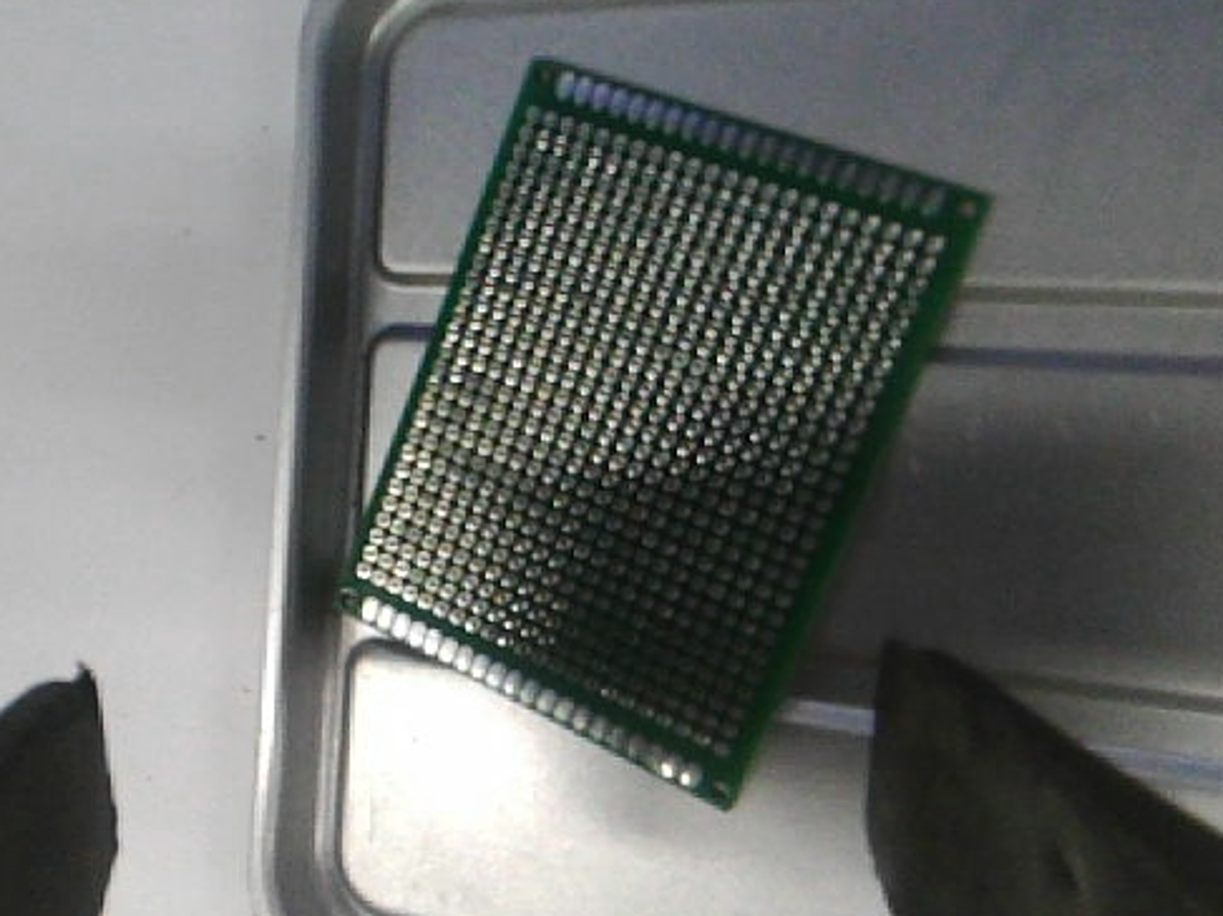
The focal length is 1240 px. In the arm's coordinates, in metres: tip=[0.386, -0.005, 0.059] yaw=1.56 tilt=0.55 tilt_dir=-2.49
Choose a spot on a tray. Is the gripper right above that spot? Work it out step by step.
Tray: pixel (1053, 31)
Where the gripper would land: (624, 684)
Offset right in the picture ≈ 0.054 m
Offset up in the picture ≈ 0.077 m
Picture right, in the arm's axes = (cos(yaw), sin(yaw)) = (cos(1.56), sin(1.56)) = (0.011, 1.000)
Picture up, in the arm's axes = (-sin(yaw), cos(yaw)) = (-1.000, 0.011)
Move = offset right × picture right + offset up × picture up = 0.054 × (0.011, 1.000) + 0.077 × (-1.000, 0.011) = (-0.076, 0.055) m
Target = tip + move = (0.386, -0.005) + (-0.076, 0.055) = (0.310, 0.050) m
Distance to move = √((-0.076)² + 0.055²) = 0.094 m
Lined up (within 0.02 m)? 0.094 ≥ 0.02, so no
